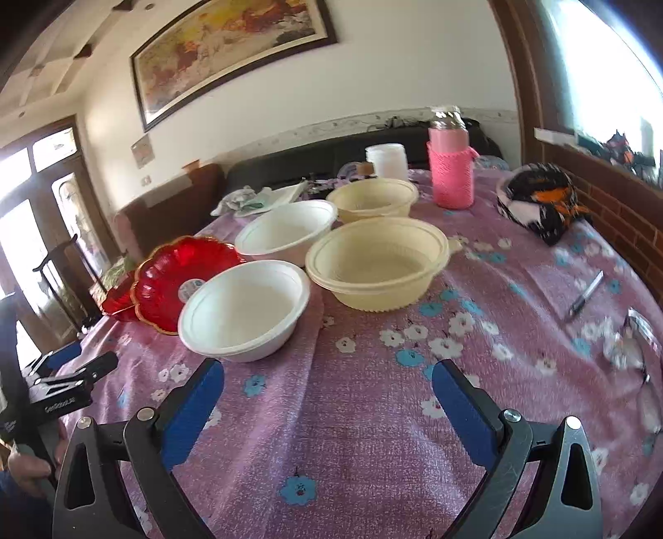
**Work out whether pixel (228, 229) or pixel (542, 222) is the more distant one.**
pixel (228, 229)

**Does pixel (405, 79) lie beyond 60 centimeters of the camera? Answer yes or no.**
yes

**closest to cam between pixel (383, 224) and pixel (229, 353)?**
pixel (229, 353)

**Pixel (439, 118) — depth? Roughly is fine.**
about 33 centimeters

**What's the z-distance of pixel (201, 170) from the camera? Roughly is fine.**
about 160 centimeters

